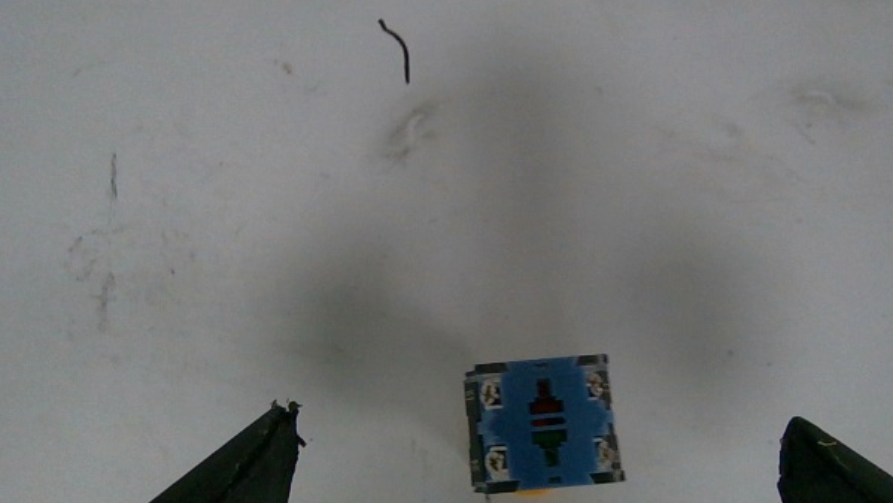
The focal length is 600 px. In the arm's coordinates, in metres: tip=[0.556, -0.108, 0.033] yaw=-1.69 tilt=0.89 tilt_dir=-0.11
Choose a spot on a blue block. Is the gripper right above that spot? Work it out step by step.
Blue block: at (544, 423)
Going straight down, the gripper lands at: (514, 436)
Error right in the image ≈ 0.007 m
Error up in the image ≈ 0.003 m
Image right, in the arm's axes = (cos(yaw), sin(yaw)) = (cos(-1.69), sin(-1.69)) = (-0.119, -0.993)
Image up, in the arm's axes = (-sin(yaw), cos(yaw)) = (0.993, -0.119)
Move = error right · image right + error up · image up = 0.007 · (-0.119, -0.993) + 0.003 · (0.993, -0.119) = (0.002, -0.007) m
Target = tip + move = (0.556, -0.108) + (0.002, -0.007) = (0.558, -0.115) m
Distance to move = √(0.002² + (-0.007)²) = 0.007 m
Lined up (within 0.02 m)? 0.007 < 0.02, so yes
